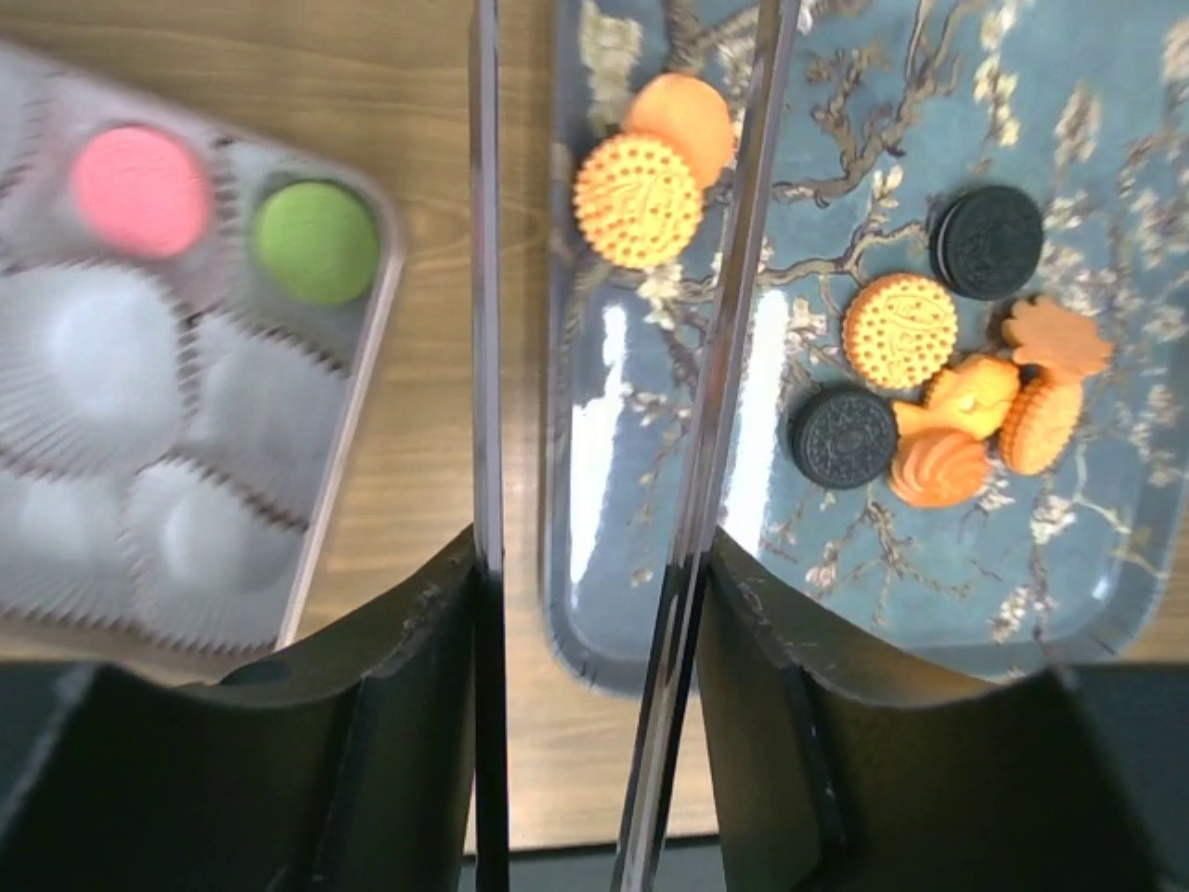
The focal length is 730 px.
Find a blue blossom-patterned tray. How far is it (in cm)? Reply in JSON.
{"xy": [922, 101], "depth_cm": 28.9}
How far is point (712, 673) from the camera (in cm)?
12.0
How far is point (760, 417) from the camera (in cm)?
31.4
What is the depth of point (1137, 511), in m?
0.359
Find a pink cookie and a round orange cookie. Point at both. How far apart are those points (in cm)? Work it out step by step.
Pink cookie: at (138, 184), depth: about 24.5 cm
Round orange cookie: at (638, 199), depth: about 26.5 cm
Offset in the image plane: about 17.2 cm
Depth offset = 26.5 - 24.5 = 2.0 cm
Total distance = sqrt(offset in the image plane^2 + depth offset^2) = sqrt(17.2^2 + 2.0^2) = 17.3 cm
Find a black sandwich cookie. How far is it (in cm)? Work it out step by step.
Position in the image: (989, 240)
Edges: (987, 186), (987, 300)
Size in pixels = 300 - 186 = 114 px
Real size: about 4.5 cm
Depth = focal length * real size / size in pixels = 730 * 4.5 / 114 = 28.8 cm
